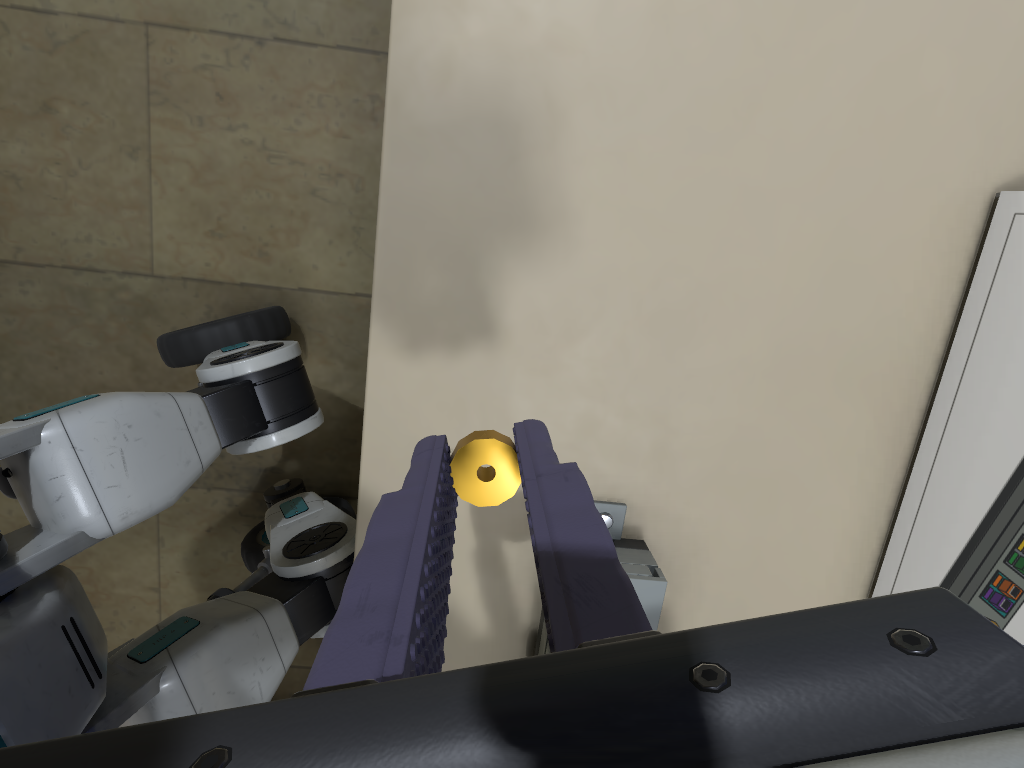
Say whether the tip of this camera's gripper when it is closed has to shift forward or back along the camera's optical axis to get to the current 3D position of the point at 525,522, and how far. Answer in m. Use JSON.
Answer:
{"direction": "forward", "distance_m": 0.119}

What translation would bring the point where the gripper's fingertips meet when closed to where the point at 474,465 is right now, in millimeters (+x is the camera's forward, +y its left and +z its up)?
(-11, 3, -1)

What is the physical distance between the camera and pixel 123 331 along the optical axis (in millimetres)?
1070

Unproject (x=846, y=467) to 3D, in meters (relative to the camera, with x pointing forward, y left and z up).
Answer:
(0.326, -0.193, -0.048)

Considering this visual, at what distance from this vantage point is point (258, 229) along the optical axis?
1037 mm

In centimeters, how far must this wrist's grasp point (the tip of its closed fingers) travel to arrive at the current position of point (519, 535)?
13.6

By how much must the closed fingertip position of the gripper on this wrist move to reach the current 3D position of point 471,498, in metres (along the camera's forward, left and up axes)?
(-0.008, 0.004, -0.013)

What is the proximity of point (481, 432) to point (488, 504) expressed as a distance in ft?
0.084

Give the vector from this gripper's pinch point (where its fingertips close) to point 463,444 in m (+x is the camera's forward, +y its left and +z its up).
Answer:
(-0.011, 0.007, 0.006)

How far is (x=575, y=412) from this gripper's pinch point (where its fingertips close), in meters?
0.114

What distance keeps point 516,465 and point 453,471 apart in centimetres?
2.2

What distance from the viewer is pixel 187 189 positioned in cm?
101.5

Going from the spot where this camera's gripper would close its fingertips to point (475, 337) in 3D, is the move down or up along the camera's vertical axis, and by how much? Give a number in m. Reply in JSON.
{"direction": "up", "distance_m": 0.052}

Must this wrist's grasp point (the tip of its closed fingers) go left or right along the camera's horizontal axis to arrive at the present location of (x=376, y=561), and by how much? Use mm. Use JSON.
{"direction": "left", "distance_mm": 20}

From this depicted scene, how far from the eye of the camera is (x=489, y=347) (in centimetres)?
29.9

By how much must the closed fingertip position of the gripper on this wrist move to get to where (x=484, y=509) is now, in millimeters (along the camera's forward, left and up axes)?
(116, 6, -44)

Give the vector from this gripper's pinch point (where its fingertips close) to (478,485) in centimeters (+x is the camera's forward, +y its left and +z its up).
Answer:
(-0.9, 0.2, -0.8)

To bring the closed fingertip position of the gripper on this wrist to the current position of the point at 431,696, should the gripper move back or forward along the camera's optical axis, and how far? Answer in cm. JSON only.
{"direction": "back", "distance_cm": 13.7}

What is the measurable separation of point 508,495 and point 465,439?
2.5 centimetres

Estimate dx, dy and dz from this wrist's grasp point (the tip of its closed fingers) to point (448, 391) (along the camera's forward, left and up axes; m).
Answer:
(0.098, 0.024, 0.023)
